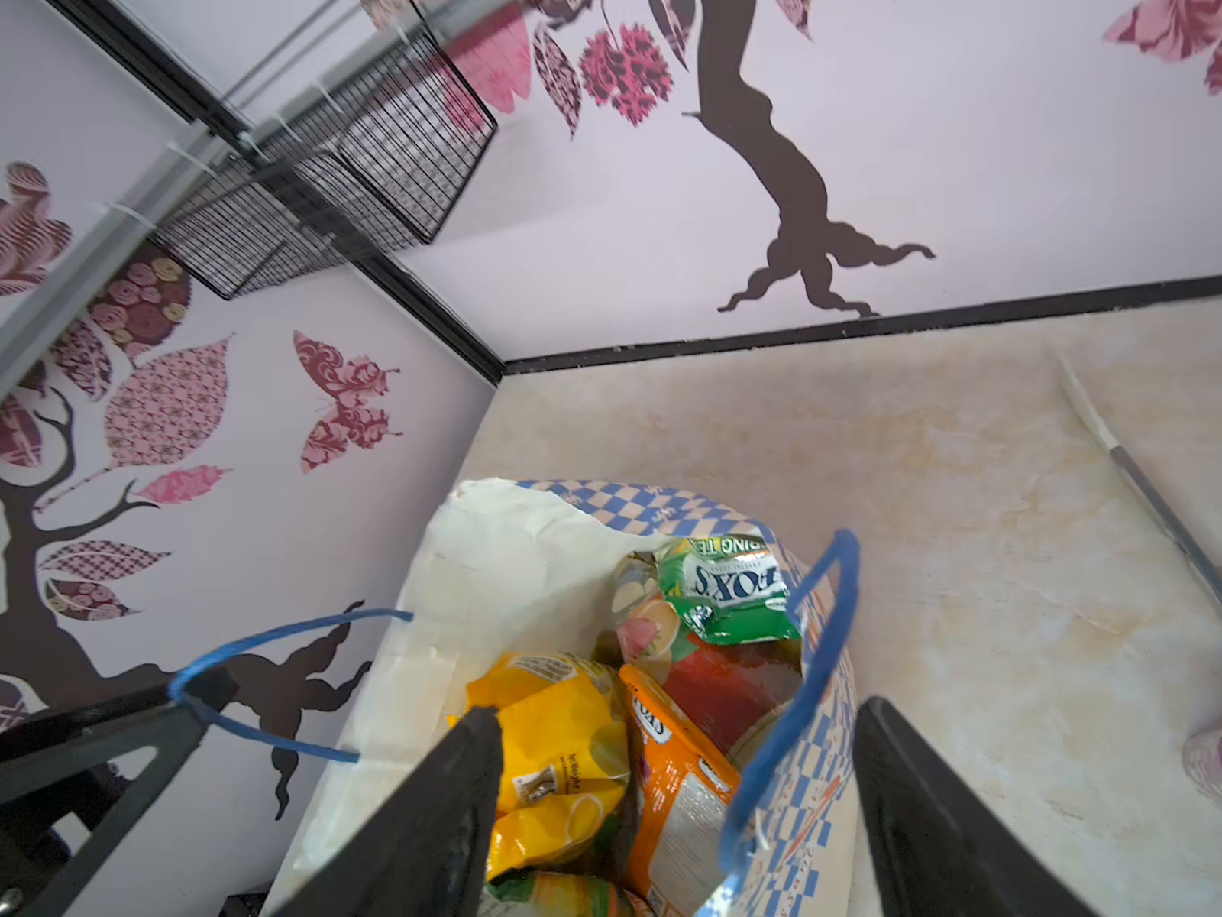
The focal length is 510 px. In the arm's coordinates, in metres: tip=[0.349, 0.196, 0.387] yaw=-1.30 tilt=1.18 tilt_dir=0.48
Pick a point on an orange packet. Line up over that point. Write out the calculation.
Orange packet: at (688, 781)
Where the gripper would land: (925, 838)
Error right in the picture ≈ -0.105 m
Error up in the picture ≈ 0.021 m
Picture right, in the arm's axes = (cos(yaw), sin(yaw)) = (cos(-1.30), sin(-1.30)) = (0.267, -0.964)
Picture up, in the arm's axes = (-sin(yaw), cos(yaw)) = (0.964, 0.267)
Move = error right × picture right + error up × picture up = -0.105 × (0.267, -0.964) + 0.021 × (0.964, 0.267) = (-0.008, 0.107) m
Target = tip + move = (0.349, 0.196) + (-0.008, 0.107) = (0.341, 0.303) m
Length of the move = √((-0.008)² + 0.107²) = 0.107 m
Lined up already (within 0.02 m)? 0.107 ≥ 0.02, so no
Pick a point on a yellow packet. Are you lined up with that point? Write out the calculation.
Yellow packet: at (555, 698)
Where the gripper would land: (925, 838)
Error right in the picture ≈ -0.170 m
Error up in the picture ≈ 0.059 m
Picture right, in the arm's axes = (cos(yaw), sin(yaw)) = (cos(-1.30), sin(-1.30)) = (0.267, -0.964)
Picture up, in the arm's axes = (-sin(yaw), cos(yaw)) = (0.964, 0.267)
Move = error right × picture right + error up × picture up = -0.170 × (0.267, -0.964) + 0.059 × (0.964, 0.267) = (0.011, 0.180) m
Target = tip + move = (0.349, 0.196) + (0.011, 0.180) = (0.360, 0.376) m
Length of the move = √(0.011² + 0.180²) = 0.180 m
Lined up (within 0.02 m)? 0.180 ≥ 0.02, so no
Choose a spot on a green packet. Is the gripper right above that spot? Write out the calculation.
Green packet: at (723, 587)
Where the gripper would land: (925, 838)
Error right in the picture ≈ -0.082 m
Error up in the picture ≈ 0.131 m
Picture right, in the arm's axes = (cos(yaw), sin(yaw)) = (cos(-1.30), sin(-1.30)) = (0.267, -0.964)
Picture up, in the arm's axes = (-sin(yaw), cos(yaw)) = (0.964, 0.267)
Move = error right × picture right + error up × picture up = -0.082 × (0.267, -0.964) + 0.131 × (0.964, 0.267) = (0.104, 0.114) m
Target = tip + move = (0.349, 0.196) + (0.104, 0.114) = (0.453, 0.310) m
Length of the move = √(0.104² + 0.114²) = 0.154 m
Lined up (within 0.02 m)? 0.154 ≥ 0.02, so no
